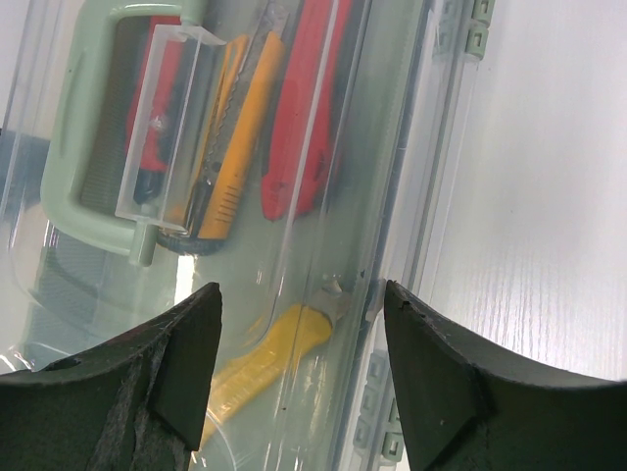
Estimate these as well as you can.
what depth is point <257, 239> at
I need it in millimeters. 195 millimetres.
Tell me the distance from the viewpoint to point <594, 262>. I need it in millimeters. 293 millimetres.
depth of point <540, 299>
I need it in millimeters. 302 millimetres.
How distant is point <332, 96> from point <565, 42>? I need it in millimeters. 249 millimetres.
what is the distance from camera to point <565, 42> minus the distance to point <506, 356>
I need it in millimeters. 228 millimetres.
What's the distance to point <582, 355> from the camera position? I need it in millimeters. 291 millimetres.
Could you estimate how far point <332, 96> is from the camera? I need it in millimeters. 186 millimetres.
